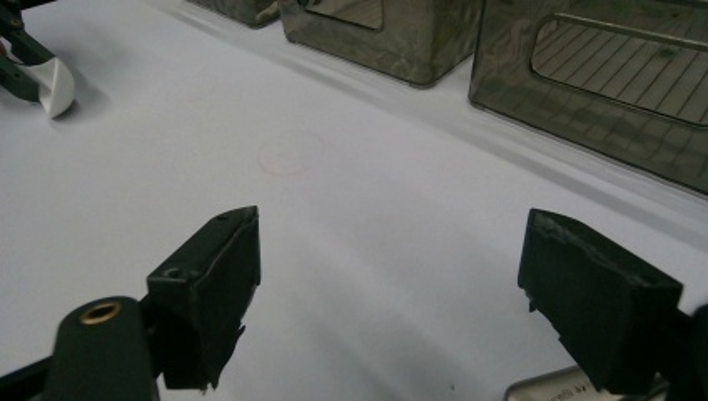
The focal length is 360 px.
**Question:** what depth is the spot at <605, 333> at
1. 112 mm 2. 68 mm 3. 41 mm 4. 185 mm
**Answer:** 2.

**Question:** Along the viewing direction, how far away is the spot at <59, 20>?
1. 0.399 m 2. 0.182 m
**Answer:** 1.

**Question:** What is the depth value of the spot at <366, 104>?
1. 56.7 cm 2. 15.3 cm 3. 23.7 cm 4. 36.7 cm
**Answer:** 3.

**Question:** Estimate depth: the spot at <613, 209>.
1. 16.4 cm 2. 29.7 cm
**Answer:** 1.

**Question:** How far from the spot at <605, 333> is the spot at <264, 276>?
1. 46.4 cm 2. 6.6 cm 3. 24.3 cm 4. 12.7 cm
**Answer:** 4.

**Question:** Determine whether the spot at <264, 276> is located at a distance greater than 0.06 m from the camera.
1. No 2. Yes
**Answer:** 2.

